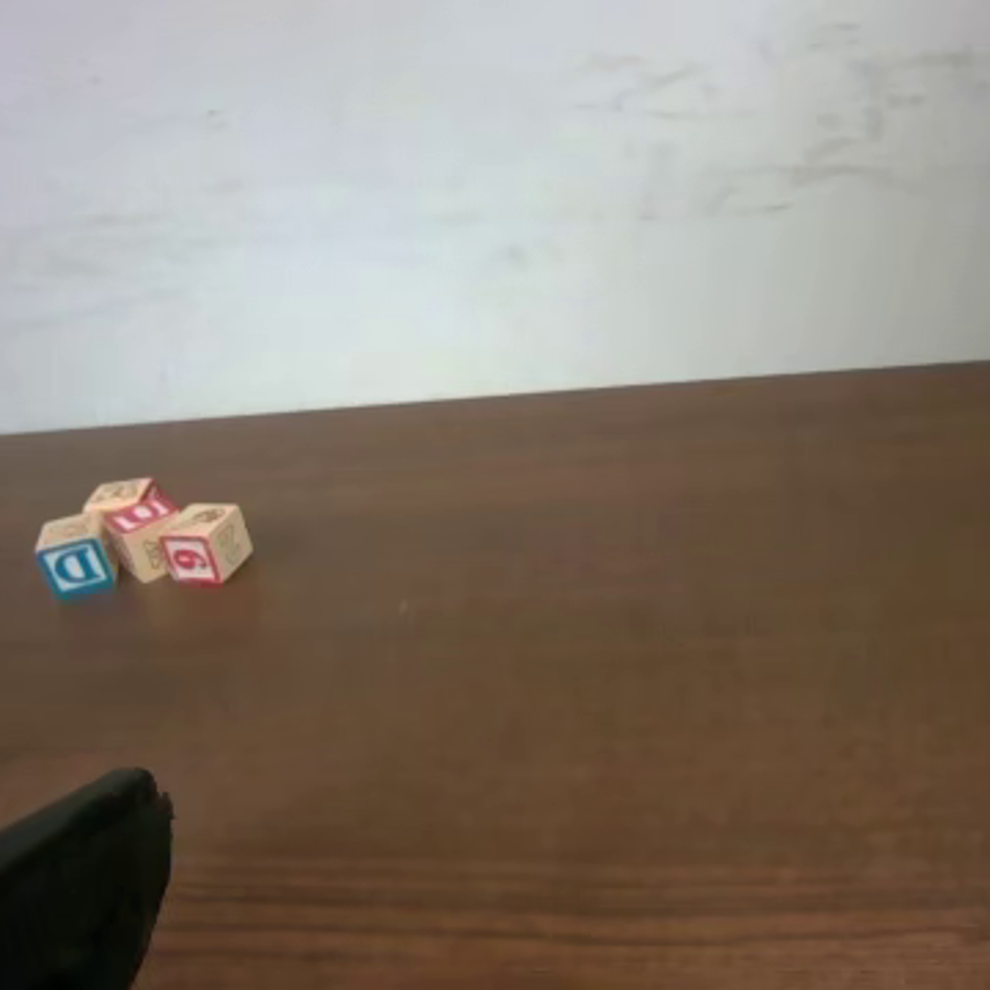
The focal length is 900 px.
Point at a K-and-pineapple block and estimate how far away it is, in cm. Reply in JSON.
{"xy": [81, 567], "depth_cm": 45.6}
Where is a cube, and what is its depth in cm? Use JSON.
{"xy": [207, 545], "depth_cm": 44.4}
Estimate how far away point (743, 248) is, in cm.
57.8
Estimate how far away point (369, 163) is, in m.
0.562
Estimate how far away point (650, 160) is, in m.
0.554
